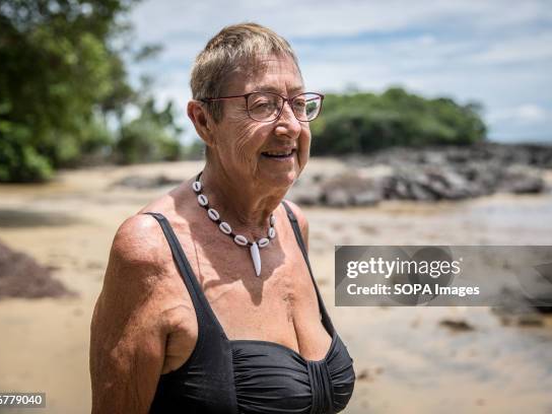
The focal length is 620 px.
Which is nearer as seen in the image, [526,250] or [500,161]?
[526,250]

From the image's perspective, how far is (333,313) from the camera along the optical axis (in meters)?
6.55

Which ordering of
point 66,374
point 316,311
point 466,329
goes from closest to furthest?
point 316,311 → point 66,374 → point 466,329

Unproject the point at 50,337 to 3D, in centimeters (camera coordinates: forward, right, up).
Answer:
(542, -198, -114)

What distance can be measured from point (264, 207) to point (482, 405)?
331 cm

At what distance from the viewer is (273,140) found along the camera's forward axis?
5.87 ft

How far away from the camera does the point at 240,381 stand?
1642 mm

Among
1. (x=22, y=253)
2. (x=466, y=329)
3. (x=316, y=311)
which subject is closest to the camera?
(x=316, y=311)

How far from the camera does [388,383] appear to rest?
4898 mm

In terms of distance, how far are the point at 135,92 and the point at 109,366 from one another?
34.4 m

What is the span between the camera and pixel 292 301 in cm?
195

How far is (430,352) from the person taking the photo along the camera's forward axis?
5.54m

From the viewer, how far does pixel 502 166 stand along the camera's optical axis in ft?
91.6

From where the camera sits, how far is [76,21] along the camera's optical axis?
1197cm

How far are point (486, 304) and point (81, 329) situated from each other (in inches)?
165

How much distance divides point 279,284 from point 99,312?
21.6 inches

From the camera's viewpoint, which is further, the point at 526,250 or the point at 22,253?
the point at 526,250

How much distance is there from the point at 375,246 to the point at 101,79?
23.2ft

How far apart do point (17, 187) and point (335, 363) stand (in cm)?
2166

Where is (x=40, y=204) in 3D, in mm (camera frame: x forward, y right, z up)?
(16907, -6457, 70)

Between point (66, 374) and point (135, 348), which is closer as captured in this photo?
point (135, 348)

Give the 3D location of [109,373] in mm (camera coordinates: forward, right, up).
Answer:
(1643, -444, -444)

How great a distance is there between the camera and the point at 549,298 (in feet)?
20.9
